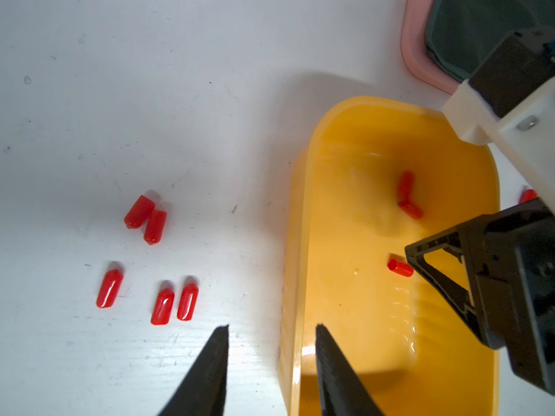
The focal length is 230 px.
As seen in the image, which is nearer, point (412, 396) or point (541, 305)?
point (541, 305)

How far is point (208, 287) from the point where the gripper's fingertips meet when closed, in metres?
0.106

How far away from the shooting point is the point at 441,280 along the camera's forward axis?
0.558 feet

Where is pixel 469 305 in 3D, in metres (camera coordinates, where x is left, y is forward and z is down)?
(-0.118, 0.147, 0.056)

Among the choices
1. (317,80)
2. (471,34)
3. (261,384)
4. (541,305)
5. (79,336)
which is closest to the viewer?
(541,305)

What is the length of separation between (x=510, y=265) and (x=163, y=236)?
0.677ft

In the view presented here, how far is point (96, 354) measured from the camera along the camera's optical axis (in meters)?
0.166

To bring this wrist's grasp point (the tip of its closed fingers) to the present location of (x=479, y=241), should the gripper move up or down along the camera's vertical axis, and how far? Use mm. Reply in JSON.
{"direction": "up", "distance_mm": 33}

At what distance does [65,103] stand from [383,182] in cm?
26.8

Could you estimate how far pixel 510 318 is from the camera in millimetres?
108

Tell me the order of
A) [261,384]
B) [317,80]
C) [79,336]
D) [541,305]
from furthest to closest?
[317,80]
[261,384]
[79,336]
[541,305]

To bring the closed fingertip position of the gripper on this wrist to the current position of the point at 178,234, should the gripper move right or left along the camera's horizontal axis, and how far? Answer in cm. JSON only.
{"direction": "left", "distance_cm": 7.6}

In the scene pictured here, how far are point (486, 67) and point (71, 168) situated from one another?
26.1cm

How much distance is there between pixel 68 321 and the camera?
0.162 m

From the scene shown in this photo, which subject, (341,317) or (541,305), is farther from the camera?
(341,317)

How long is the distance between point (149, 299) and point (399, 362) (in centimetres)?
22.9

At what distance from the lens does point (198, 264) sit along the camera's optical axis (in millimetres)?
185

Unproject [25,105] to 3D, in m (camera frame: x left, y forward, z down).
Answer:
(0.177, 0.159, -0.068)

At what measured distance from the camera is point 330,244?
21.1 cm

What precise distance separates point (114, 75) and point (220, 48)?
0.085 metres

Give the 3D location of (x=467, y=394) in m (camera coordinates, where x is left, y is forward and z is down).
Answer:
(-0.144, 0.182, 0.133)

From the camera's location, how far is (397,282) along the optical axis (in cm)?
22.8

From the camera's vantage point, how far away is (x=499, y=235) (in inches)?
4.46

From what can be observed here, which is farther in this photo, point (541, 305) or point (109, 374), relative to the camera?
point (109, 374)

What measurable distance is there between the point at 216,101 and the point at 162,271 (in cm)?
13.7

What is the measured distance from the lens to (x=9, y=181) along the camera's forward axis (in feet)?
0.508

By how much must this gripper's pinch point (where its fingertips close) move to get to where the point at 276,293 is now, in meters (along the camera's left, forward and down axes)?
(-0.001, 0.105, 0.020)
